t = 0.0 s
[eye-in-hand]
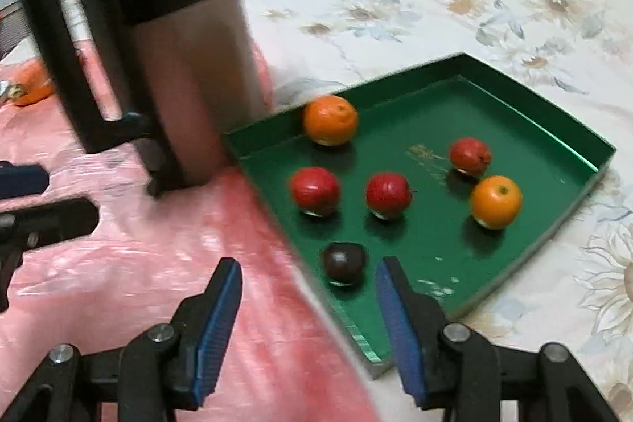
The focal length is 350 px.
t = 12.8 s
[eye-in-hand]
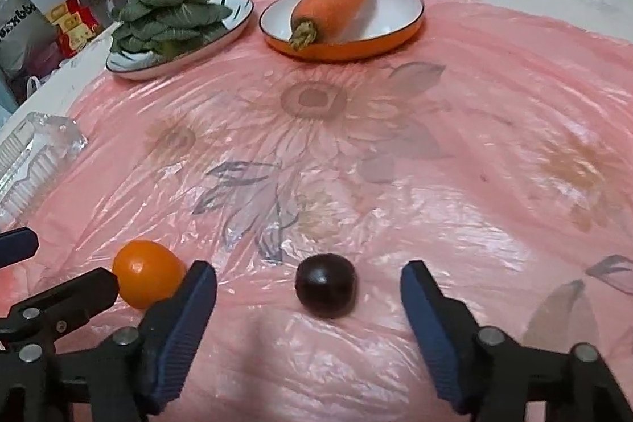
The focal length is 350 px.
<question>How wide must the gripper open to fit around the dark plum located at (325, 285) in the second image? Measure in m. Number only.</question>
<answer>0.028</answer>
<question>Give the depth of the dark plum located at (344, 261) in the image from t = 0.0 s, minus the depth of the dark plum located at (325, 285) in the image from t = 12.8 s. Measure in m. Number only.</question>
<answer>0.056</answer>
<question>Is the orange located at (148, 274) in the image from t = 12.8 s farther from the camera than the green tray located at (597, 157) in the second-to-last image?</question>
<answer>No.</answer>
